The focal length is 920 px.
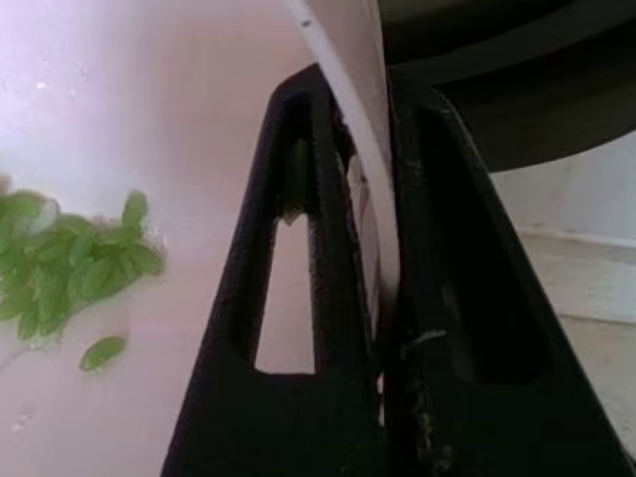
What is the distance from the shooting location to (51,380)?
18.0 centimetres

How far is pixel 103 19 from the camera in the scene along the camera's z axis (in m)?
0.156

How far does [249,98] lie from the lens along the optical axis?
15.9cm

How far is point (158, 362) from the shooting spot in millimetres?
179

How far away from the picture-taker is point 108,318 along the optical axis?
0.183 metres

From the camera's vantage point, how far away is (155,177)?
17.4 centimetres

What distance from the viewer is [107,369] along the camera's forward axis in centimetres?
18.0

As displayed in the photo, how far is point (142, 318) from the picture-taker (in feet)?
0.597

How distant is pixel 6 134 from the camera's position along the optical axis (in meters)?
0.176
